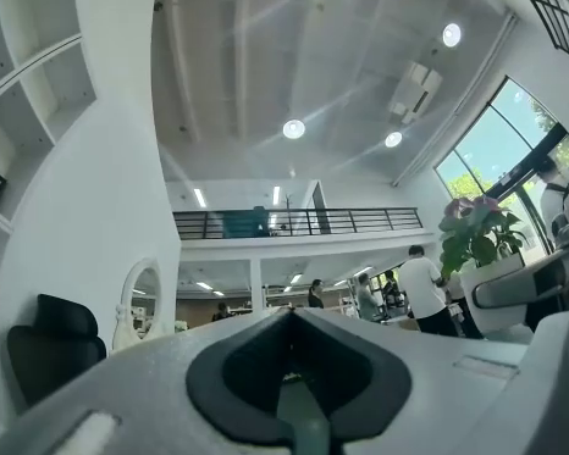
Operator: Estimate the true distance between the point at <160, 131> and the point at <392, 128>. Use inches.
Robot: 246.3 in
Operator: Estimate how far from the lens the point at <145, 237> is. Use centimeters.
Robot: 132.3 cm
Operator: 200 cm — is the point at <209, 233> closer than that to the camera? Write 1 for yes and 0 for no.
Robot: 0
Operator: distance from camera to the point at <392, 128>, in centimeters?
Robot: 423.5 cm
